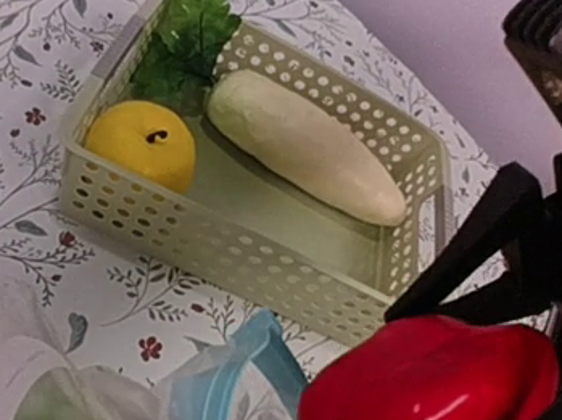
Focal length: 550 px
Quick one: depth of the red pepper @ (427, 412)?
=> about 13.3 cm
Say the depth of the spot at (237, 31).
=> about 45.0 cm
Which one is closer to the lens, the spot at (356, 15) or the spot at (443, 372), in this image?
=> the spot at (443, 372)
